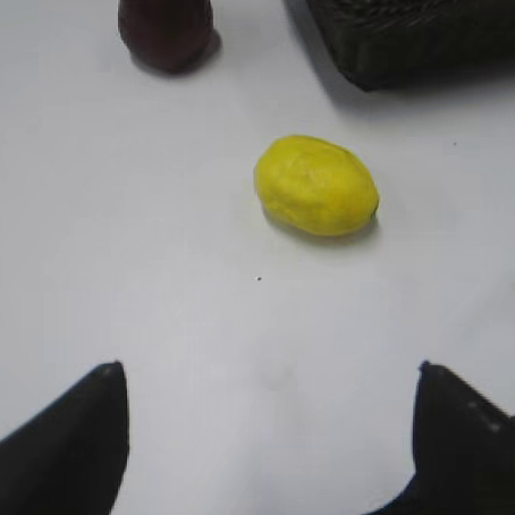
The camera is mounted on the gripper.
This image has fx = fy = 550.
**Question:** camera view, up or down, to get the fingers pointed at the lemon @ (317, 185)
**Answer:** Up

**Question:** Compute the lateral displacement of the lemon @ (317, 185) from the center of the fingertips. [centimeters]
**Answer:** Right: 2.4 centimetres

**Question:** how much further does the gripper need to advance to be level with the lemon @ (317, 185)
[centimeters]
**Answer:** 16.2 centimetres

